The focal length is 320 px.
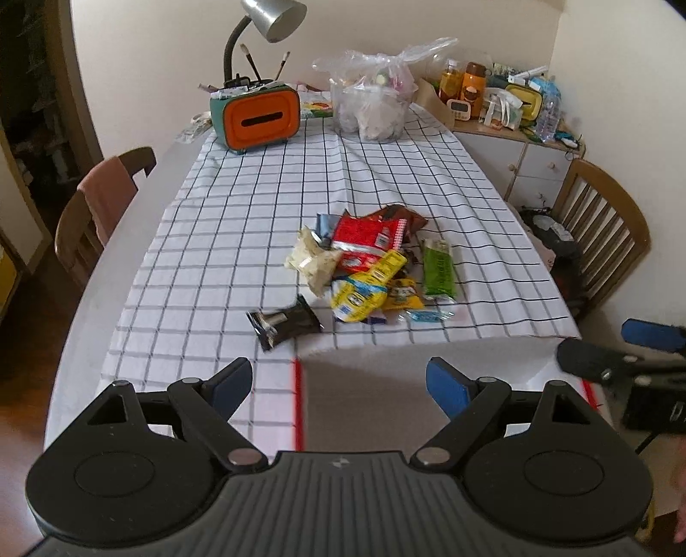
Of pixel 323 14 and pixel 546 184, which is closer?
pixel 323 14

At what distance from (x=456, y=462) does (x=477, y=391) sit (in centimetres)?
4.5

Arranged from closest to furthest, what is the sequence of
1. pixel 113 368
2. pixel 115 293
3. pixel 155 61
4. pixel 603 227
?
1. pixel 113 368
2. pixel 115 293
3. pixel 155 61
4. pixel 603 227

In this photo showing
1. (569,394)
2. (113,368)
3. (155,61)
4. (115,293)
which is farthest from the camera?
(155,61)

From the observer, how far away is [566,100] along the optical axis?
877 mm

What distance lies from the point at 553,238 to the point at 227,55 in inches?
47.35

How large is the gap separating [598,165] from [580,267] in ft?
1.275

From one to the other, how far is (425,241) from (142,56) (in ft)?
3.633

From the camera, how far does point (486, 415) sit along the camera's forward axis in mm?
73

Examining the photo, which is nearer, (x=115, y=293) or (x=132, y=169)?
(x=115, y=293)

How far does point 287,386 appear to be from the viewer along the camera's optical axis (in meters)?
0.340

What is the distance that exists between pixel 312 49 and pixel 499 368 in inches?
41.94

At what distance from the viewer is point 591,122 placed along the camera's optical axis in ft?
2.559

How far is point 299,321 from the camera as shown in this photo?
0.367 metres

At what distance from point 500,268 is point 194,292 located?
46.3cm

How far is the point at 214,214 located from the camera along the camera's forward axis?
53.2 cm

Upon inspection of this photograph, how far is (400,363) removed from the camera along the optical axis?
0.903 ft

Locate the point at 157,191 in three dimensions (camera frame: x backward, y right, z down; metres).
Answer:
(-0.586, -0.389, -0.202)

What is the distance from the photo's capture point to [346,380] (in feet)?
0.944

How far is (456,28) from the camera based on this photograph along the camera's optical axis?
2.627ft

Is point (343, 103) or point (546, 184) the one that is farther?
point (546, 184)

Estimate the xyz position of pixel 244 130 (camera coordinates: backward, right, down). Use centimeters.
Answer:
(-63.2, -21.1, -34.6)

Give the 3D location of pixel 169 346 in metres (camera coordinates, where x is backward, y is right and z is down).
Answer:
(-0.359, -0.215, 0.077)
